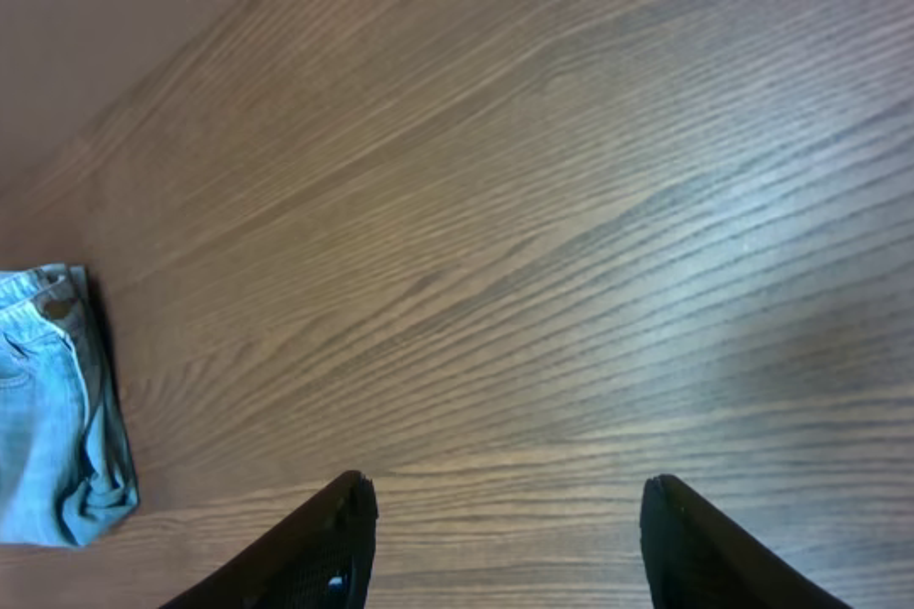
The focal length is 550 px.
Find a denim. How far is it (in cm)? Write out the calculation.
Position in the image: (61, 493)
Edges: (46, 266), (59, 545)
Apparent size = √((59 - 46)² + (545 - 266)²) = 279 px
True size ≈ 25.9 cm
Distance from the camera = focal length · true size / apparent size = 550 · 25.9 / 279 = 51.1 cm
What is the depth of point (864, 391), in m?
0.258
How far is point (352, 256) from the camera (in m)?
0.390
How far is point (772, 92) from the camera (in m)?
0.268
